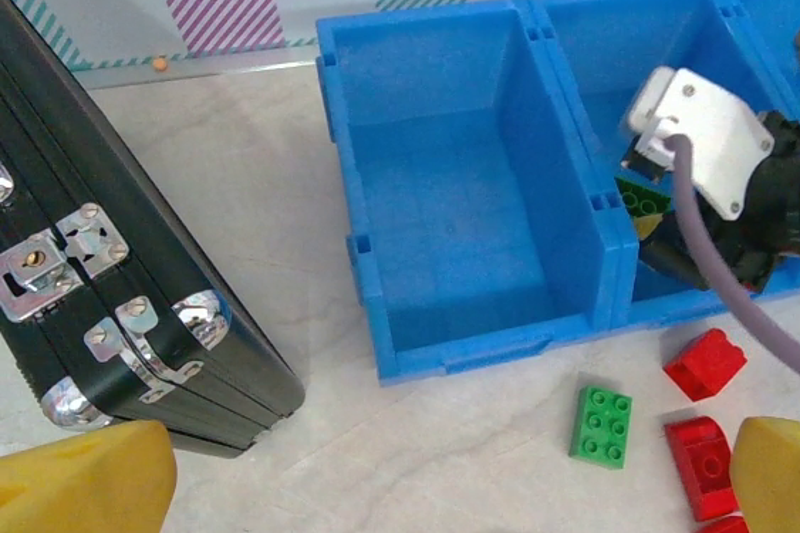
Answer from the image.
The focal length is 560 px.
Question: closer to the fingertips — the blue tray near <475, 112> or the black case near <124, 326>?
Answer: black case

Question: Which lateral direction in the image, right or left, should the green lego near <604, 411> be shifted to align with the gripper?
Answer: left

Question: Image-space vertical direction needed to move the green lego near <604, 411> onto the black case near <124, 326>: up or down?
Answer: up

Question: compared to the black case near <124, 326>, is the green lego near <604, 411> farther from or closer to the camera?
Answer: farther

